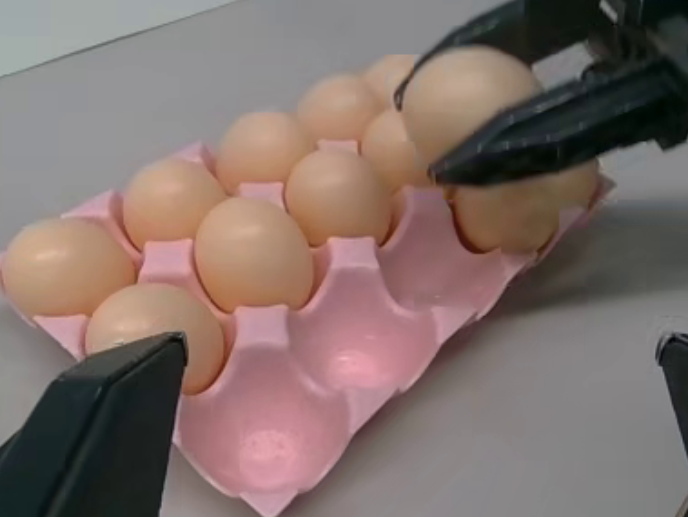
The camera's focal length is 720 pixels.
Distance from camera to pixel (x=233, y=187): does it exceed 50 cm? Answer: no
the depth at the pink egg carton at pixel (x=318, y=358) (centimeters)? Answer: 23.6 cm
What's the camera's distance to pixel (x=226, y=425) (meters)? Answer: 0.210 m
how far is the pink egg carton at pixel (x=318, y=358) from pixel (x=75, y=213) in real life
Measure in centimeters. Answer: 10.0 cm
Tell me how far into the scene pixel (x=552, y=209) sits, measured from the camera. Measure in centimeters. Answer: 27.3 cm
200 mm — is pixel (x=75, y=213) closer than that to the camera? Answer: no
